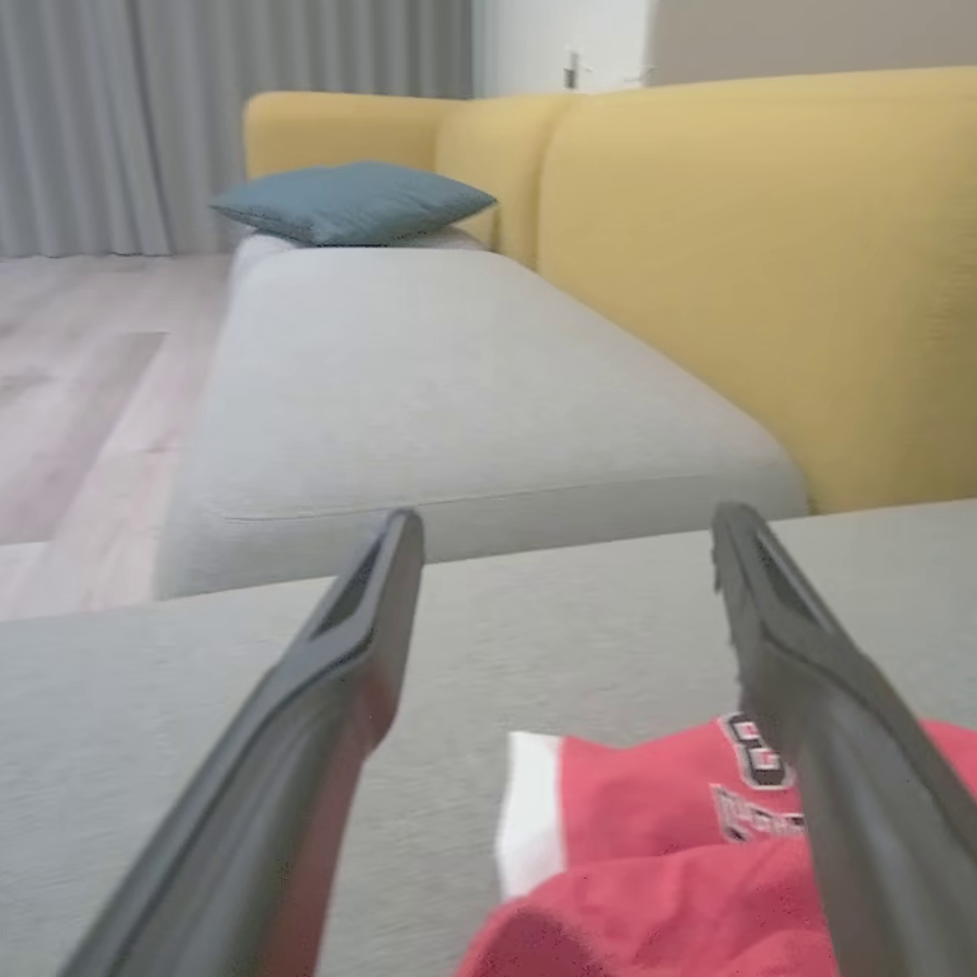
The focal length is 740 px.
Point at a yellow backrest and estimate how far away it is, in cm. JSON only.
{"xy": [867, 269], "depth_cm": 65.2}
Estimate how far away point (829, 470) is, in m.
0.722
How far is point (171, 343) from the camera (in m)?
2.032
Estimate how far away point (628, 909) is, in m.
0.180
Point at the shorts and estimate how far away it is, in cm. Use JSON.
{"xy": [625, 828], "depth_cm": 20.3}
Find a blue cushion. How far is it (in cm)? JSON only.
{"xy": [354, 198], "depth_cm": 156.8}
